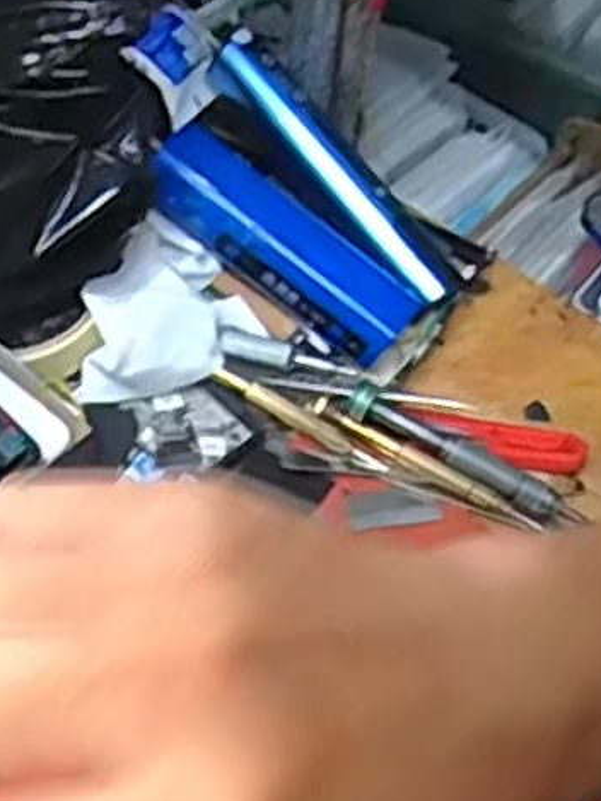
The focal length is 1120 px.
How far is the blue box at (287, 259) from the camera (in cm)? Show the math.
Edges: (159, 151), (397, 343)
Physical size ≈ 13.6 cm
Size in pixels = sqrt((397 - 159)^2 + (343 - 151)^2) = 306 px
Depth = focal length * physical size / size in pixels = 1120 * 13.6 / 306 = 49.8 cm
